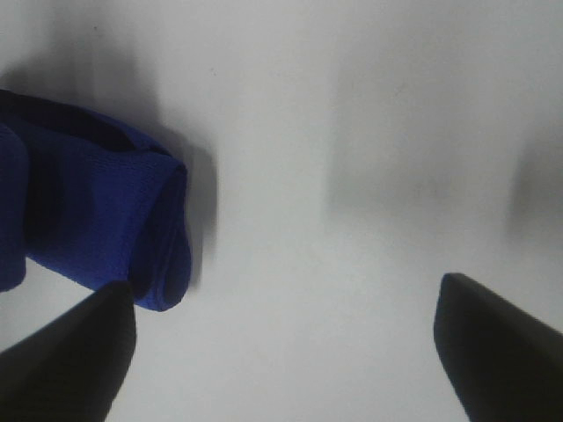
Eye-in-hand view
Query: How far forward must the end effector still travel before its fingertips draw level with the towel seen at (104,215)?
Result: 0.075 m.
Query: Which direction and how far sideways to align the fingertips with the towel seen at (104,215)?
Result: Left 0.075 m.
